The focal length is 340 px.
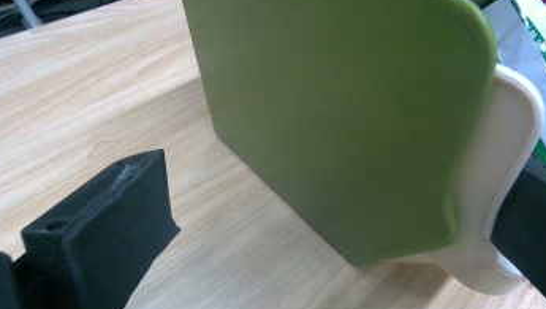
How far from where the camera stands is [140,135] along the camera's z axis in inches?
8.97

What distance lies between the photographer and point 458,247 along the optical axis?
0.09 metres

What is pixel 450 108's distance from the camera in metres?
0.07

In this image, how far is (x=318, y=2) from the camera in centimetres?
9.2

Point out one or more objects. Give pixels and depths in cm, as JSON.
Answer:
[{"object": "green box", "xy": [333, 99], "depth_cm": 10.8}]

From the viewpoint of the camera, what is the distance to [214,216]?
0.605ft

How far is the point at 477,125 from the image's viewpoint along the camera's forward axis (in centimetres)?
7.0

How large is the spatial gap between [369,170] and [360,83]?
31 mm

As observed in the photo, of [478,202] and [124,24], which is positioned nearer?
[478,202]

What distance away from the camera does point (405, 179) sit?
3.90 inches

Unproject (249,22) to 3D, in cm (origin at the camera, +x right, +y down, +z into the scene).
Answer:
(-0.8, -4.7, 12.5)

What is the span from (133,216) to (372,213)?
8.1 cm

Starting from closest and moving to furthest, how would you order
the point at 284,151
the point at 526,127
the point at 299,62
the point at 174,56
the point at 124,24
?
the point at 526,127 < the point at 299,62 < the point at 284,151 < the point at 174,56 < the point at 124,24

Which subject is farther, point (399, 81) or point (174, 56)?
point (174, 56)

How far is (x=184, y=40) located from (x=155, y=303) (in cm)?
22.1

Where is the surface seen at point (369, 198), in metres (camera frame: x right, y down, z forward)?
(0.034, 0.016, 0.120)

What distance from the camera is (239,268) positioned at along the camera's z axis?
0.17 meters

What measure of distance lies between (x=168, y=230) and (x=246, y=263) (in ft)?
0.27
